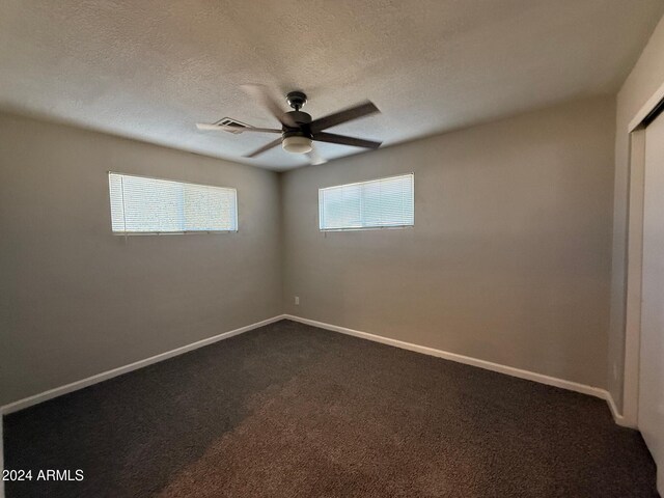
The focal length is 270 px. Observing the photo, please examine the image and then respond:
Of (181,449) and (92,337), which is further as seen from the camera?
(92,337)

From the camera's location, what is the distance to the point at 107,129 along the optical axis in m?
2.51

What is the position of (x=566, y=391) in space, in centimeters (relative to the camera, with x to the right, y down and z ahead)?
(193, 117, 222)

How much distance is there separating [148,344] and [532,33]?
13.2 ft

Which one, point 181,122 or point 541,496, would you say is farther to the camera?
point 181,122

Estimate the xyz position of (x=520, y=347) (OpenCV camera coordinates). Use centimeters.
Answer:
(171, 89, 246)

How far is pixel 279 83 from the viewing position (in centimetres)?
182

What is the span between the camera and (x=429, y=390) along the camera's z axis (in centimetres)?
231

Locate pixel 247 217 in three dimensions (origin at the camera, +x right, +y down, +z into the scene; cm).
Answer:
(-121, -45, 387)

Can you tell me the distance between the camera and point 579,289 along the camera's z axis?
219 cm

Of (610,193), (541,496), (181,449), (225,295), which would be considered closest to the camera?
(541,496)

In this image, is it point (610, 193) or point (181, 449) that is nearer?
point (181, 449)

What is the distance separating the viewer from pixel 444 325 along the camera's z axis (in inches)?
113

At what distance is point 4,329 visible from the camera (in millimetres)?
2143

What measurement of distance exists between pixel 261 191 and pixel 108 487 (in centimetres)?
335

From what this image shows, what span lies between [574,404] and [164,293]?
3.92m

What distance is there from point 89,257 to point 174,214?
2.93 ft

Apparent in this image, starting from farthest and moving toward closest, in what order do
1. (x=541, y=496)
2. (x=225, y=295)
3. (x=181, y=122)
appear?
1. (x=225, y=295)
2. (x=181, y=122)
3. (x=541, y=496)

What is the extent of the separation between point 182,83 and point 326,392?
8.41 feet

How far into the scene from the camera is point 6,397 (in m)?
2.13

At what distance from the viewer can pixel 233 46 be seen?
147cm

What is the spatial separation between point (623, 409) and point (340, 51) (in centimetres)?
291

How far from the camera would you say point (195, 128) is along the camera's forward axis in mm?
2531
